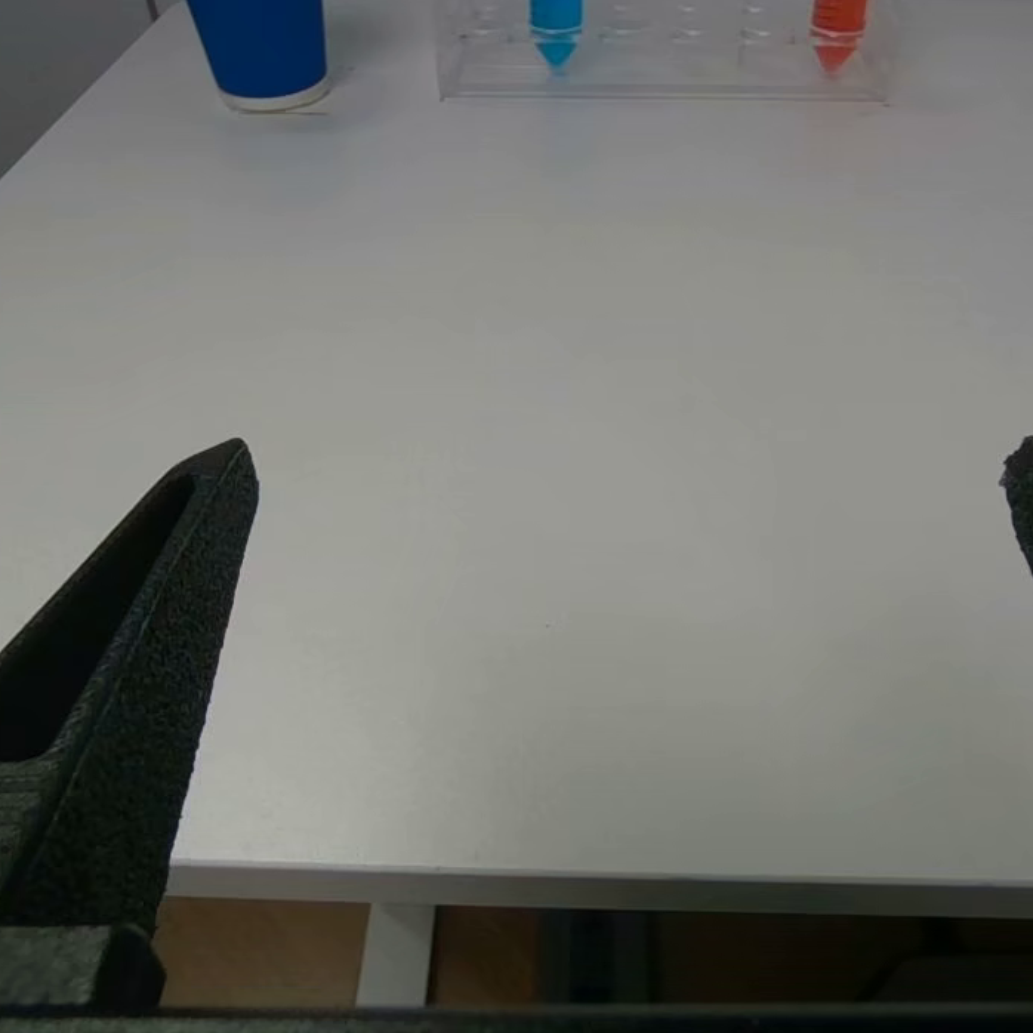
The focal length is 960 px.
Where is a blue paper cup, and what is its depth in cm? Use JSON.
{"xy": [259, 34], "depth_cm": 47.8}
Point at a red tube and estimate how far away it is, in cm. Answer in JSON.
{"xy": [839, 12], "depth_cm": 50.5}
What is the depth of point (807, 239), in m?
0.409
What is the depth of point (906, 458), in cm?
30.9
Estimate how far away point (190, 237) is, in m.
0.418
